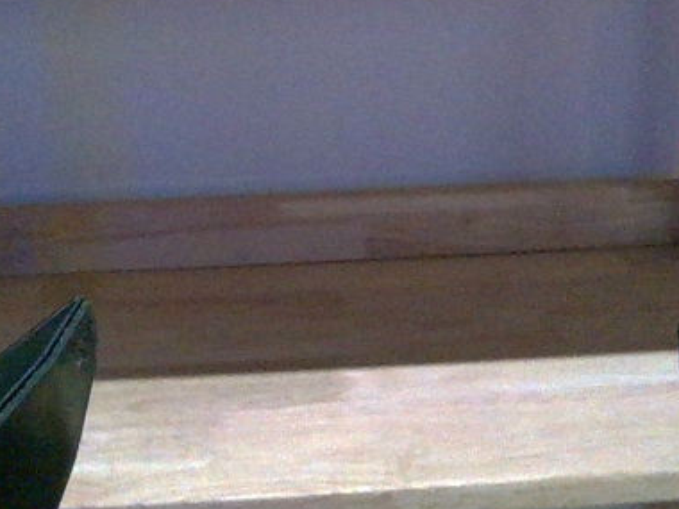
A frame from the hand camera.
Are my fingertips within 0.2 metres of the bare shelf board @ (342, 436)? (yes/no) no
